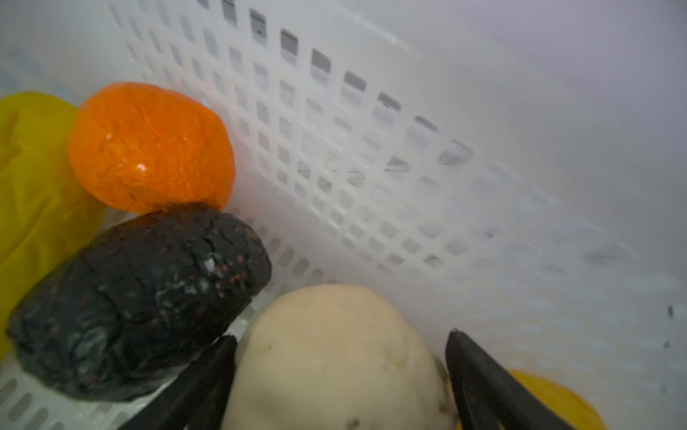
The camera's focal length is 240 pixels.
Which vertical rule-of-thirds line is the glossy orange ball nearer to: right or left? left
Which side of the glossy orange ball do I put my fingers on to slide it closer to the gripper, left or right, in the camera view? left
